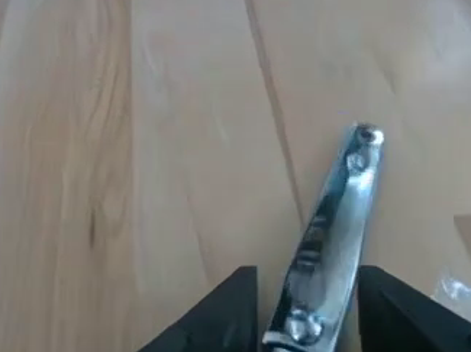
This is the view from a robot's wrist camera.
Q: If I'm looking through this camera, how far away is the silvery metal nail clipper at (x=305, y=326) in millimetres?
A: 97
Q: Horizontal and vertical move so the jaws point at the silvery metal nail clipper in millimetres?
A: left by 3, then down by 2
